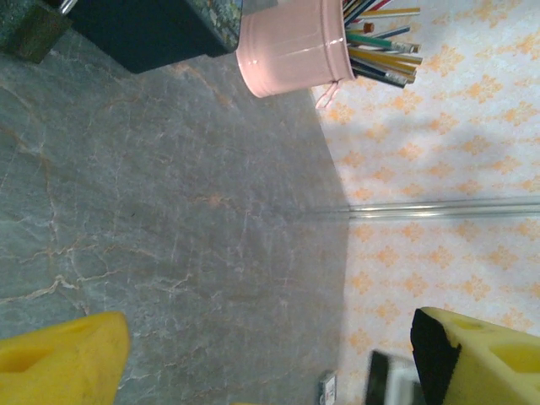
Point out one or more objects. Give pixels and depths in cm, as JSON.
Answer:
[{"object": "dark padlock", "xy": [32, 29], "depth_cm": 14.2}]

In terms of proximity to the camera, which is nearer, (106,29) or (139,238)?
(106,29)

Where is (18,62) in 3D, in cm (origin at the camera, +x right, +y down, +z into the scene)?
(-11.7, -6.7, 15.5)

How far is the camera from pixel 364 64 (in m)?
0.326

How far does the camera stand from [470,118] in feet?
2.047

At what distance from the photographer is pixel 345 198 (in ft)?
2.787

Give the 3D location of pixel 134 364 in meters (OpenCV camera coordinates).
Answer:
(-0.083, 0.102, 0.209)

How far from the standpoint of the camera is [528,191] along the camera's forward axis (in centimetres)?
75.3

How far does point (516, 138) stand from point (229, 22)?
2.243 ft

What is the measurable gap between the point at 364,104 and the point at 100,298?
58.9 centimetres

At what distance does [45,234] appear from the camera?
0.163 meters

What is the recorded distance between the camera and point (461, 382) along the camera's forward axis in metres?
0.070

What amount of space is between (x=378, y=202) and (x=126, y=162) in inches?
31.18

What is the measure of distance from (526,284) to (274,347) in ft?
2.032

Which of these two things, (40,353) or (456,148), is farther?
(456,148)

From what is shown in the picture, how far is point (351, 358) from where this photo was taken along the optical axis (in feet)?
2.455

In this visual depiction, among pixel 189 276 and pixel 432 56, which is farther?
pixel 432 56

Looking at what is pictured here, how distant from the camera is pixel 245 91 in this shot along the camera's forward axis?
366mm
